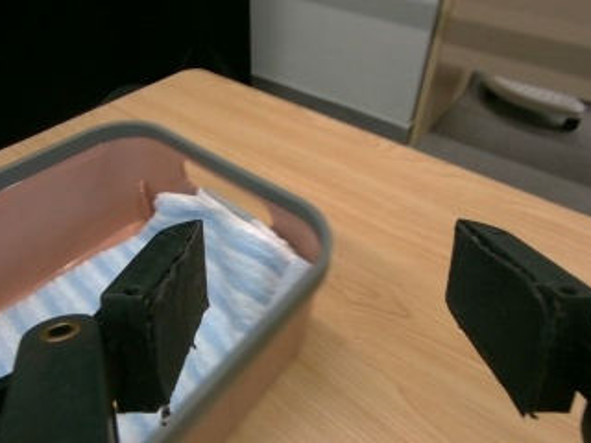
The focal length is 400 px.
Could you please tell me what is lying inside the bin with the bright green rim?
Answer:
The rim is grey; a striped cloth.
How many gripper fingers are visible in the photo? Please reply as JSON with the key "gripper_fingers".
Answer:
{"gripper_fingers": 2}
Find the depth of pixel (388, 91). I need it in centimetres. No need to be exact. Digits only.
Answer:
138
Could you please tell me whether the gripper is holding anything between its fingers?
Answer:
No, there is nothing held between the gripper's fingers.
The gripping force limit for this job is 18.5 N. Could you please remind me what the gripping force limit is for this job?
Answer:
The gripping force limit for this job is 18.5 N.
